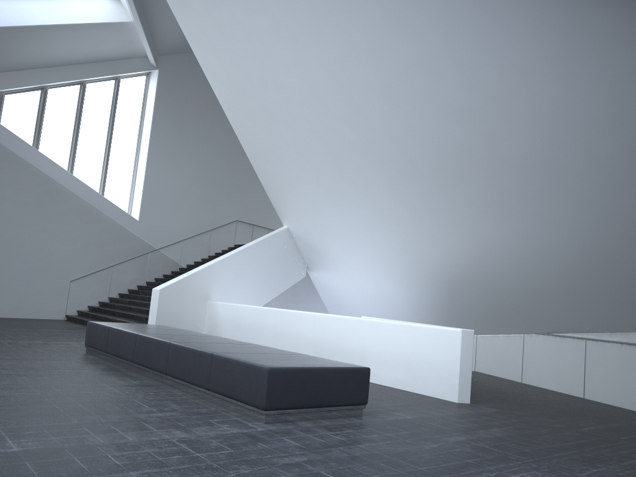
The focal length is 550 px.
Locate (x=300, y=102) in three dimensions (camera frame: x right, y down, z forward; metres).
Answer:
(-0.39, -2.95, 11.99)

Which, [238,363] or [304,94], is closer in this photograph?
[238,363]

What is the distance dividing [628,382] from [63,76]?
17.8 metres

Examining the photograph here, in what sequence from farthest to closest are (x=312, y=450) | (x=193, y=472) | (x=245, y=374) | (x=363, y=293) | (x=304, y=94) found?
1. (x=363, y=293)
2. (x=304, y=94)
3. (x=245, y=374)
4. (x=312, y=450)
5. (x=193, y=472)

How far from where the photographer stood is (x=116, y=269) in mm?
19576

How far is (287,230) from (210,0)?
8166mm

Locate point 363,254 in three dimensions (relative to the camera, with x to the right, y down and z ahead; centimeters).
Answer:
(127, 46, 1532)

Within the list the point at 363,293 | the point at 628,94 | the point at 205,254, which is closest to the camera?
the point at 628,94

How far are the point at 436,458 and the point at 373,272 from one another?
1091cm

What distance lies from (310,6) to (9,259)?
1243cm

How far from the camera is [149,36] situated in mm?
18989

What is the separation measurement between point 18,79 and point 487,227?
14561 millimetres

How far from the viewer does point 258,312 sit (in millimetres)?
12587

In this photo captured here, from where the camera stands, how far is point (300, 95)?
11.8 meters

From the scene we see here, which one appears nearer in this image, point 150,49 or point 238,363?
point 238,363

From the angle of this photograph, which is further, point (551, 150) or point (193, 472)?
point (551, 150)

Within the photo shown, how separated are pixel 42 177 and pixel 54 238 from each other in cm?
196

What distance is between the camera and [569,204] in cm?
840

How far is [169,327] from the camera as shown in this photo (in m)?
10.3

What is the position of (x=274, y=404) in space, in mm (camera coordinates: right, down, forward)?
(-448, 1700, 5634)

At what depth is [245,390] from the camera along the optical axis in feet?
19.3

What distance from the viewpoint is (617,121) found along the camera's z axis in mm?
6830

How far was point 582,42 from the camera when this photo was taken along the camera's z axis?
6.44 m
